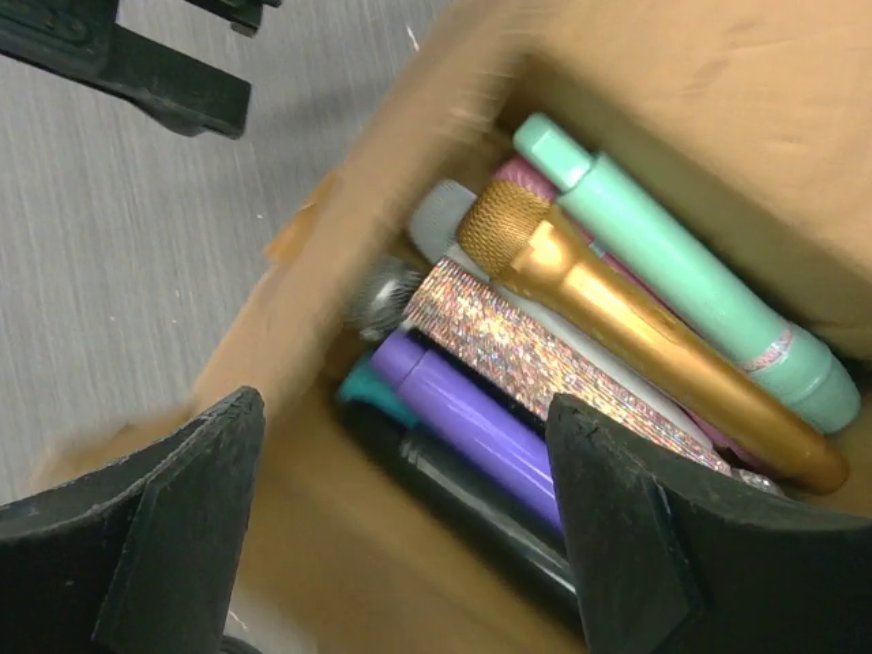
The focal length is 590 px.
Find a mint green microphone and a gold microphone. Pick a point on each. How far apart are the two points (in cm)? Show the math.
Mint green microphone: pixel (774, 350), depth ≈ 25.9 cm
Gold microphone: pixel (518, 237), depth ≈ 25.6 cm
Offset across the image ≈ 12.5 cm
Depth offset = 25.9 − 25.6 = 0.3 cm
Straight-line distance = √(offset across the image² + depth offset²) = √(12.5² + 0.3²) = 12.5 cm
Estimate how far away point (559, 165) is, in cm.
25.6
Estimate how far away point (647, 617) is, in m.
0.09
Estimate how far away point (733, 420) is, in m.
0.25
